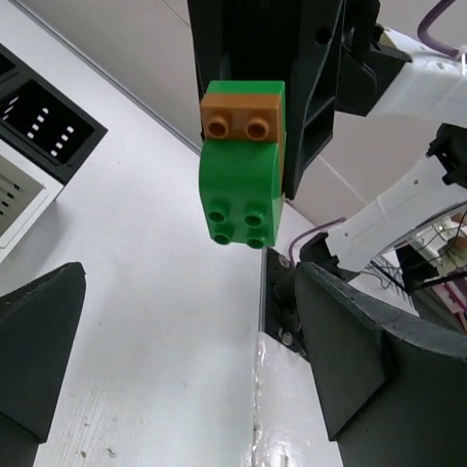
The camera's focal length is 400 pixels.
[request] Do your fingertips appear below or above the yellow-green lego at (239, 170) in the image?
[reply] below
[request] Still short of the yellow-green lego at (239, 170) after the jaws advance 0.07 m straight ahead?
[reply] no
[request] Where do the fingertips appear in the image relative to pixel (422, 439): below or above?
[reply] above
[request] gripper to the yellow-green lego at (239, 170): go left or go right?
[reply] right
